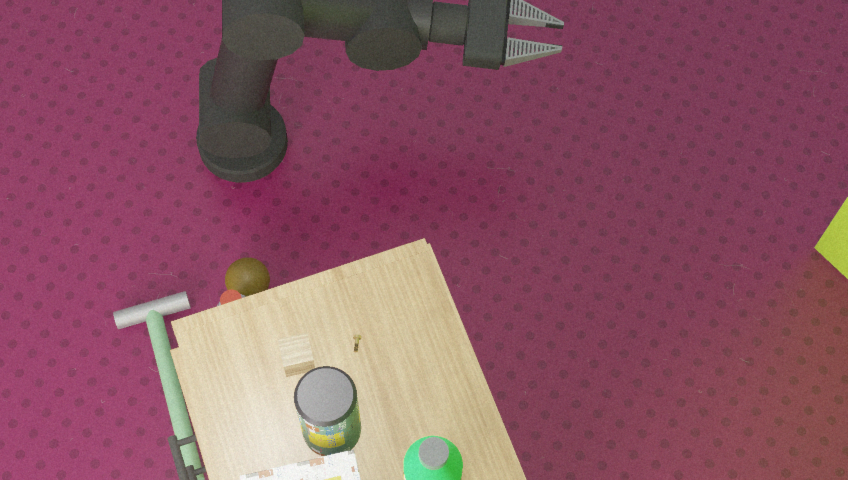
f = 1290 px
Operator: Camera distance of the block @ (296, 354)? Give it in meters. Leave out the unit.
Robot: 1.45
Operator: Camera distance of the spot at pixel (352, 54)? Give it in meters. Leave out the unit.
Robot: 1.83
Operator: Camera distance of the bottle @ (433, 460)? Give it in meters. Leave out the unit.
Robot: 1.28
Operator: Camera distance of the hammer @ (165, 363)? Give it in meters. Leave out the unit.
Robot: 1.88
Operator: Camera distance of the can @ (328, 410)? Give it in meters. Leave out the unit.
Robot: 1.33
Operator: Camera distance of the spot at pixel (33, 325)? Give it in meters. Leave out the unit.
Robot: 1.93
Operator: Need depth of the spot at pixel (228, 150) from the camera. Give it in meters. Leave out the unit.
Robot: 1.96
